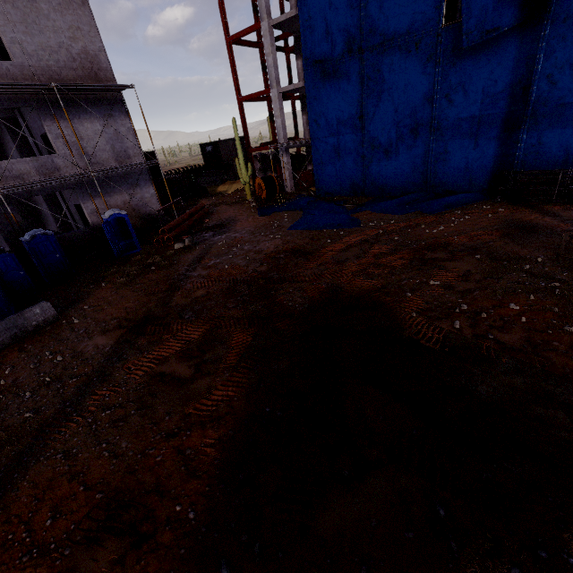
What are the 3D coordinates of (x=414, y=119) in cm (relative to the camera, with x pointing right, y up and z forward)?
(727, 945, 1622)

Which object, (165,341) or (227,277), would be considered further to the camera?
(227,277)

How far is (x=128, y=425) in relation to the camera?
18.8ft

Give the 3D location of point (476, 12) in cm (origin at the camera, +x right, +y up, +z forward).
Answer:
(844, 1217, 1270)

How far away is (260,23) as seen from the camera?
20438mm

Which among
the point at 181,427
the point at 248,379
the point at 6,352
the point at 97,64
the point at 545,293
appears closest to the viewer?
the point at 181,427

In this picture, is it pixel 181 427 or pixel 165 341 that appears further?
pixel 165 341

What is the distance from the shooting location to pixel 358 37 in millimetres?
16000

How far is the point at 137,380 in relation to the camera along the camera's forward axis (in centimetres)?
690

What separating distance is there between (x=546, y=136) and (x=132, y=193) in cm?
2295

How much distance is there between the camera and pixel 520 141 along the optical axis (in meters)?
14.1

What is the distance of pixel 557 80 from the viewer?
12531 mm

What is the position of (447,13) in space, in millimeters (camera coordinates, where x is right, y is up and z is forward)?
(8305, 14088, 14805)

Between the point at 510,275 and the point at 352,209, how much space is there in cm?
1031

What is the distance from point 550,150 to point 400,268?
11.1 m

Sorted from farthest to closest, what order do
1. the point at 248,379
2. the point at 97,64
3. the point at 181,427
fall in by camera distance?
the point at 97,64 > the point at 248,379 > the point at 181,427

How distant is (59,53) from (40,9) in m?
1.71

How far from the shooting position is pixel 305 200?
1998 cm

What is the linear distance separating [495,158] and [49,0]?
2380cm

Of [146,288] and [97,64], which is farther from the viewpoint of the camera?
[97,64]

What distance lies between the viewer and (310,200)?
20.7 metres

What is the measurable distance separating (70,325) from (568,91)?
72.8 ft

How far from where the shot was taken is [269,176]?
21.6 metres
